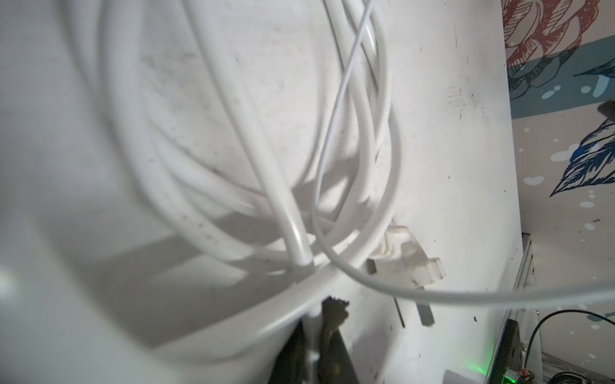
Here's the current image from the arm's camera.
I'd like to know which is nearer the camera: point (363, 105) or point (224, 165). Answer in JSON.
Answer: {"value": "point (224, 165)"}
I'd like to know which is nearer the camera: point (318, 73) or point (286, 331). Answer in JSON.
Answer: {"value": "point (286, 331)"}
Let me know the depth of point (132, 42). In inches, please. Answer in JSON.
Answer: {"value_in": 2.4}
